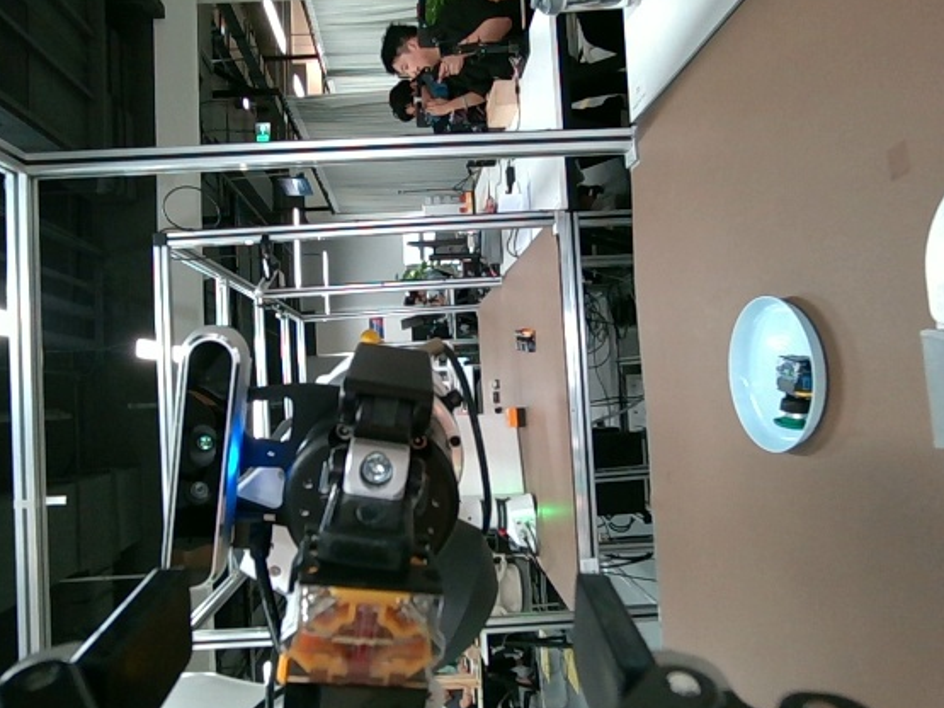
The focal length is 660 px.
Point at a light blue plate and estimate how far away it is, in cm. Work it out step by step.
Position in the image: (773, 329)
Opposite edges: (777, 298), (777, 451)
Size in pixels = 451 - 298 = 153 px
Physical size ≈ 18.0 cm
Distance = focal length * physical size / size in pixels = 660 * 18.0 / 153 = 77.6 cm
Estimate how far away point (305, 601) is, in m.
0.141
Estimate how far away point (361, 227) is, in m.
1.997
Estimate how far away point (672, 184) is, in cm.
109.3
